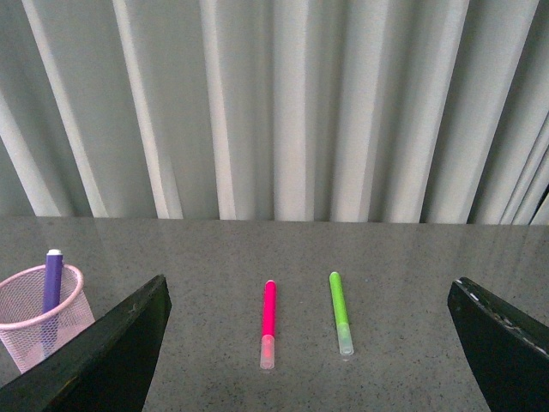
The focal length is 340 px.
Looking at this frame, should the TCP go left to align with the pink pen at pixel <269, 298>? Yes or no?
Yes
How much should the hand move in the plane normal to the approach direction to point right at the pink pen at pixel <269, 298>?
1.6 centimetres left and 26.0 centimetres down.
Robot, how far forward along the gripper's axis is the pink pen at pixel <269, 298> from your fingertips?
26.0 centimetres forward.
